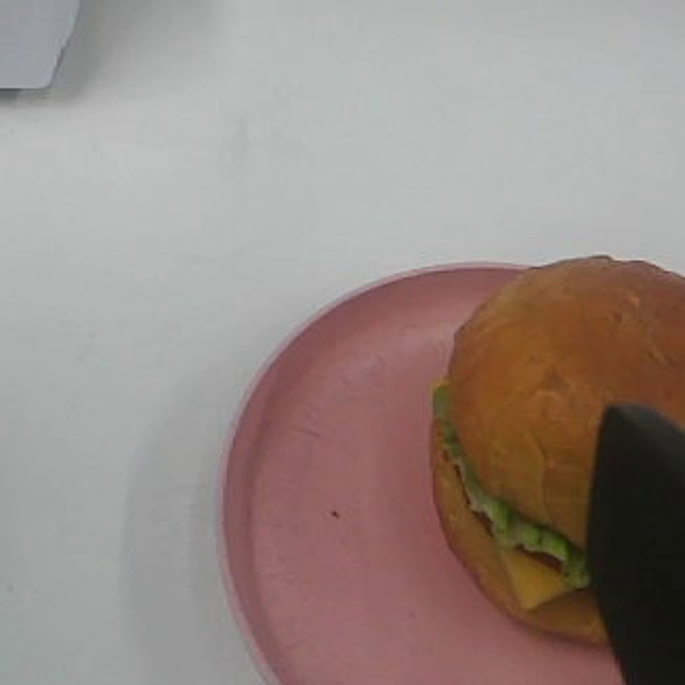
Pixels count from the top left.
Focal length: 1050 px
Q1. If the arm reached for the image centre instead of the burger, which way would it need to shift to reach the burger, right or left?
A1. Right.

Q2. To move the burger off the picture by the shortest route, should it be slid right or left?
A2. Right.

